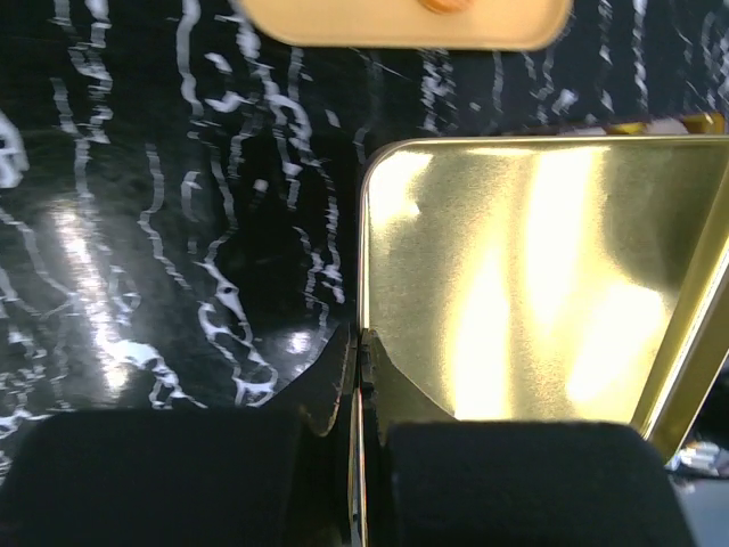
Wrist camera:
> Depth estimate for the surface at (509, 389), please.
roughly 8.0 inches
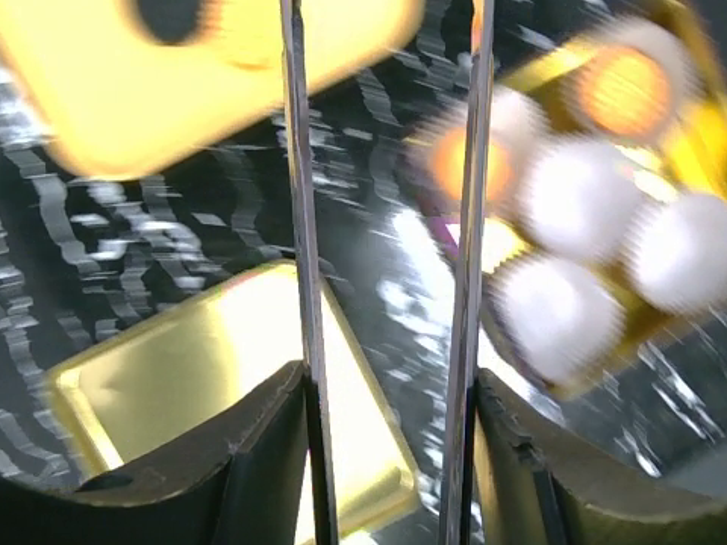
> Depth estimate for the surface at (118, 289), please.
roughly 14.2 inches
